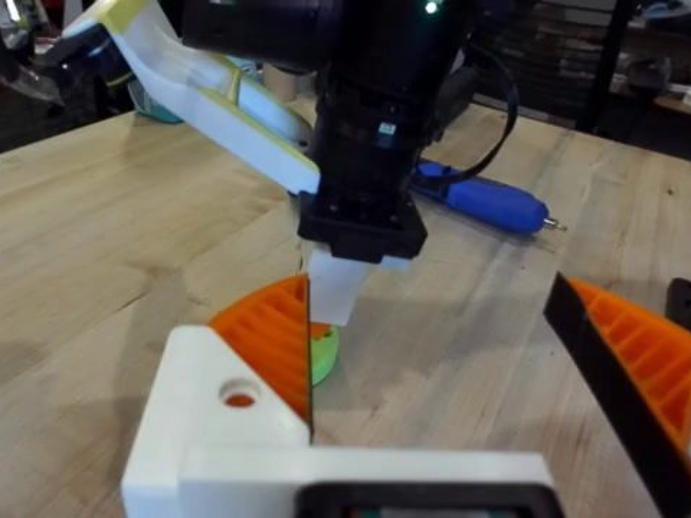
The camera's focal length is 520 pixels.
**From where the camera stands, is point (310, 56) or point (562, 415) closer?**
point (310, 56)

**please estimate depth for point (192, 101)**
~23.3 cm

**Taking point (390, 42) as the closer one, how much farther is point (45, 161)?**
~35.7 cm

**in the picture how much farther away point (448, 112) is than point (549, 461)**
~47.6 cm

